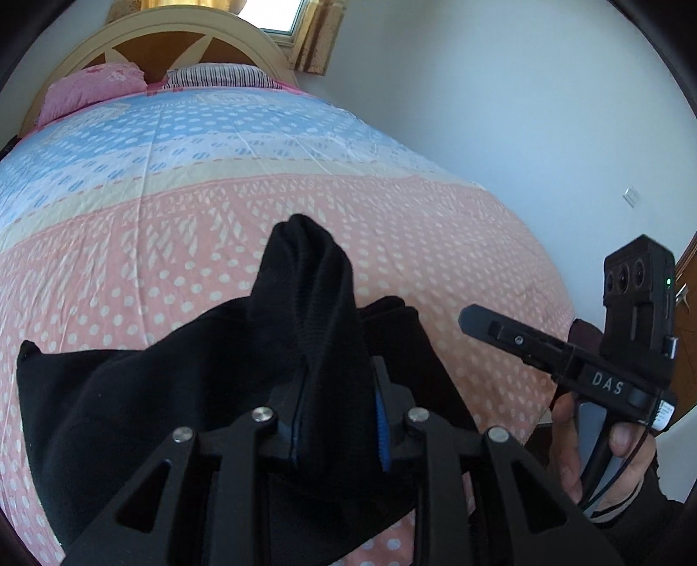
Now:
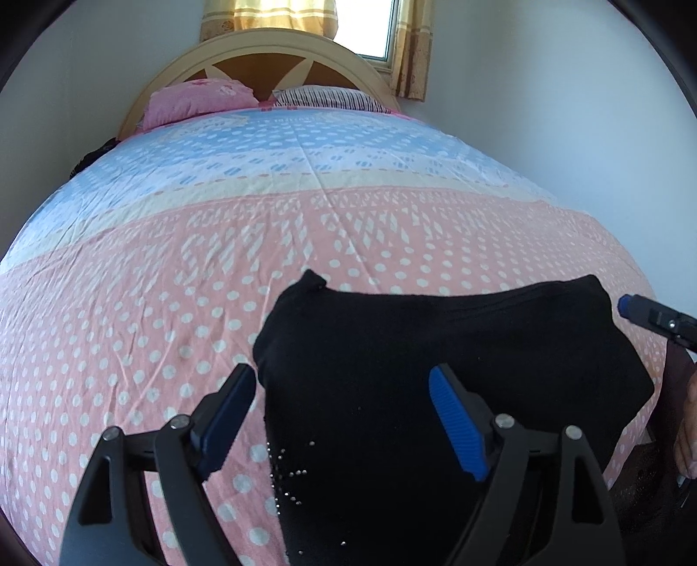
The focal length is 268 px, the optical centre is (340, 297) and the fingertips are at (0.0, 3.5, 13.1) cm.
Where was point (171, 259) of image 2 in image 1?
[14, 300]
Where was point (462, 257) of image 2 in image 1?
[247, 267]
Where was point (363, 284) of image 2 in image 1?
[133, 315]
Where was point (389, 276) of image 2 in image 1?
[158, 301]
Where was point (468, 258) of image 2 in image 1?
[254, 267]
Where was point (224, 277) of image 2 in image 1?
[41, 317]
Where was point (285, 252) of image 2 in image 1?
[84, 283]
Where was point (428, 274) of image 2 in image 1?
[197, 294]
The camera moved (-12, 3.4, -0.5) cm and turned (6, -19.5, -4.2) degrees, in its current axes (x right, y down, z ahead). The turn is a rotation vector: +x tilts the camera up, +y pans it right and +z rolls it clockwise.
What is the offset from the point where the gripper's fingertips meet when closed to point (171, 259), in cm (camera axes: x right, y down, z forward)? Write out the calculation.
In image 1: (14, 300)
Lens distortion: too large to triangulate
Depth by eye ≈ 21.8 cm
Right of the camera ≈ -16.2 cm
Down from the camera ≈ -3.6 cm
From the fingertips = (right, down, depth) - fingertips = (-16.2, -3.6, 21.8) - (0.0, 3.5, 13.1) = (-16.2, -7.1, 8.7) cm
Would the fingertips close on that exact spot? no
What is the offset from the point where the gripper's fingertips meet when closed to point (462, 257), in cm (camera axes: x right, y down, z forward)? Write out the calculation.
In image 1: (247, 267)
Lens distortion: too large to triangulate
Depth by eye ≈ 24.2 cm
Right of the camera ≈ 12.0 cm
Down from the camera ≈ -3.9 cm
From the fingertips = (right, down, depth) - fingertips = (12.0, -3.9, 24.2) - (0.0, 3.5, 13.1) = (12.0, -7.4, 11.1) cm
Would the fingertips close on that exact spot? no
